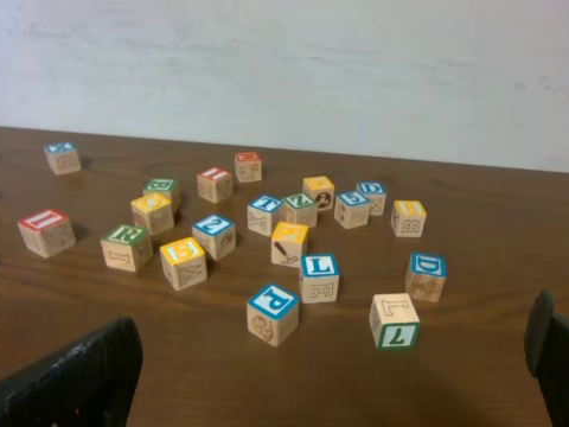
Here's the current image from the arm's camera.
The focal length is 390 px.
Q: A person stands across from the camera looking straight at it. To that person, is the yellow-faced cube seen at <183, 254> on the left or right side of the block seen at <275, 303>?
A: right
Q: If a laser dot intended for the block seen at <275, 303> fell on the yellow-faced cube seen at <183, 254>, would the dot be off to the left or right of where it should be?
A: left
